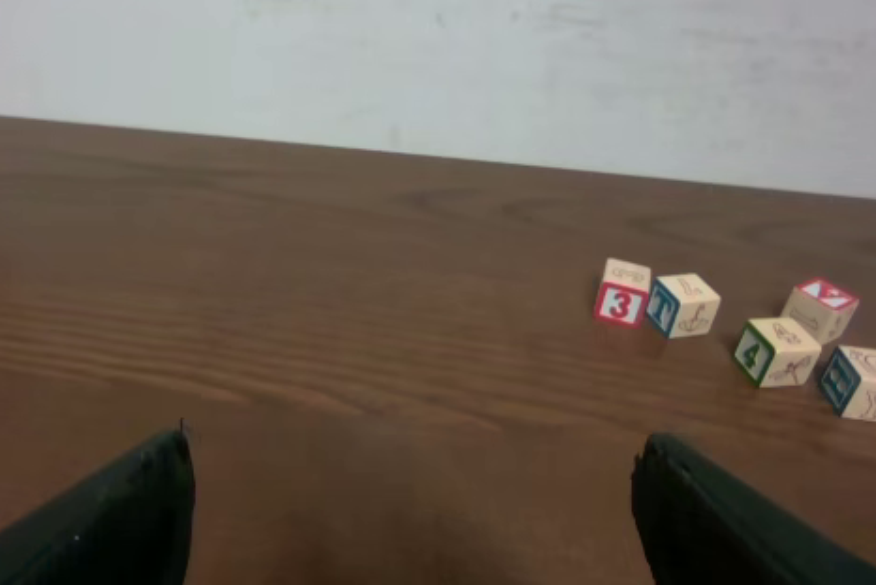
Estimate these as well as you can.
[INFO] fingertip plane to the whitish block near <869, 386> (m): 0.191
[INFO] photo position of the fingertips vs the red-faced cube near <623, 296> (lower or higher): lower
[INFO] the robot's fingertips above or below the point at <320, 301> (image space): below
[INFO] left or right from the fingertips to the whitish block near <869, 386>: right
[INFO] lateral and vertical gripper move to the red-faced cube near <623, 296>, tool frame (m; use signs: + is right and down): [0.133, 0.128]
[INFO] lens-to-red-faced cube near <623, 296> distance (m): 0.391
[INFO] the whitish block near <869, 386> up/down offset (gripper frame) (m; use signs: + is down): 0.139
